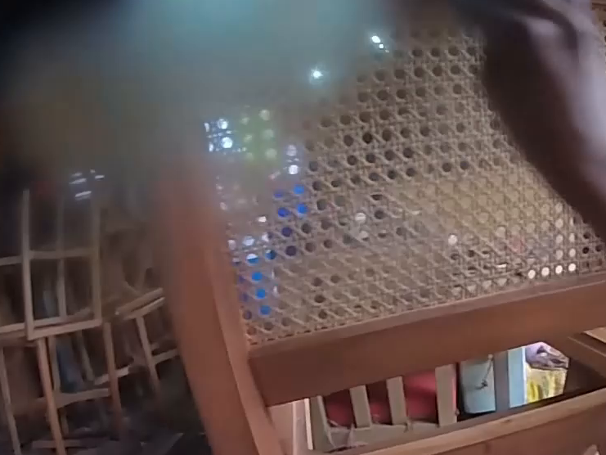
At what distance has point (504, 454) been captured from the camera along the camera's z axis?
0.401m

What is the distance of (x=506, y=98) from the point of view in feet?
0.861

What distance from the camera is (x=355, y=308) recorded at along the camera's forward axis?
372 mm

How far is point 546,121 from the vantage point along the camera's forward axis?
9.78 inches

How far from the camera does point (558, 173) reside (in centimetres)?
25.3

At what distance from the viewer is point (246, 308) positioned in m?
0.364

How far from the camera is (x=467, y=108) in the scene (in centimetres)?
34.0

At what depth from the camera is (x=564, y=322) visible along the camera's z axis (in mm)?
407

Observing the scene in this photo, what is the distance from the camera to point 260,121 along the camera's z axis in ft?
1.104
